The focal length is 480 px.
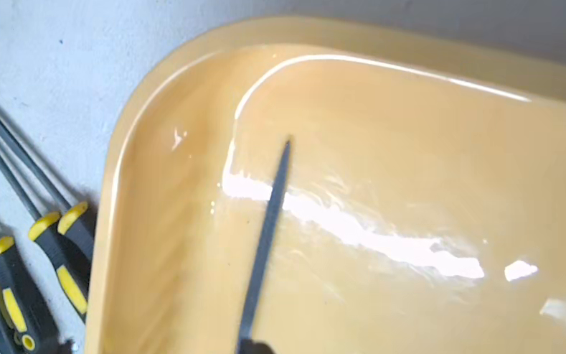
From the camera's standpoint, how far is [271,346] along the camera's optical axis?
8.35 inches

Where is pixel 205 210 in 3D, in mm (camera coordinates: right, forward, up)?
(-31, 192, -12)

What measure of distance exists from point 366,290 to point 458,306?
0.092 feet

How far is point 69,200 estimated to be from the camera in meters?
0.220

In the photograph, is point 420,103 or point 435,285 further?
point 435,285

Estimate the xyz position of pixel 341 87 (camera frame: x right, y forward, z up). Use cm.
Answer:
(1.8, 17.0, 2.9)

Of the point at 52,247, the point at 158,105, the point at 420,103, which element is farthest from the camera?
the point at 52,247

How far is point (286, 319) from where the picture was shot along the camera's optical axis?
0.206 m

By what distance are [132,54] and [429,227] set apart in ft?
0.397

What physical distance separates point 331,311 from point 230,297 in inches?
1.55

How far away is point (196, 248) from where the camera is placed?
19.7 cm

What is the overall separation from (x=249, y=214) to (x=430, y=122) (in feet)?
0.229

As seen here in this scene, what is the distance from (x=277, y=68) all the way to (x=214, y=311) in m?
0.101

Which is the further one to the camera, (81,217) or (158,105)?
(81,217)

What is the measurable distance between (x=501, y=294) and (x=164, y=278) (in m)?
0.111

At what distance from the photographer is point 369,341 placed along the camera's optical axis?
0.664 ft

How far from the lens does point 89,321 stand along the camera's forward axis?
146 mm

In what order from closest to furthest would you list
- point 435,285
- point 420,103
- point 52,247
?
point 420,103 < point 435,285 < point 52,247

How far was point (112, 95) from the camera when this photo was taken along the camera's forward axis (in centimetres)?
19.3

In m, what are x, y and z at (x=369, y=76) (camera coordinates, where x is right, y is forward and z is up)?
(0.026, 0.167, 0.031)

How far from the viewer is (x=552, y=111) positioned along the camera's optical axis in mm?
163

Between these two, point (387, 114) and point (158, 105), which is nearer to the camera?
point (158, 105)

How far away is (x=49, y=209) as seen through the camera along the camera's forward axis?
22.5cm
